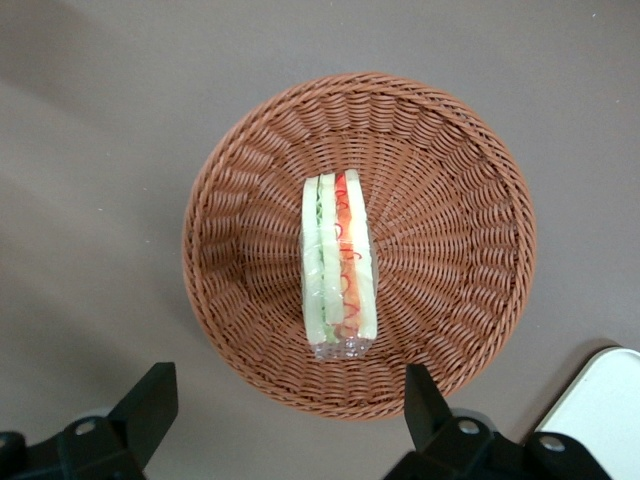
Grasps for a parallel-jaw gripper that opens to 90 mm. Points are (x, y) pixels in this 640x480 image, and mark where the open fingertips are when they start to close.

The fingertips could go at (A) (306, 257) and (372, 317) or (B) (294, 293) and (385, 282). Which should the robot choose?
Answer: B

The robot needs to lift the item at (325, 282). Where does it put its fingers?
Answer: [[289, 264], [388, 250]]

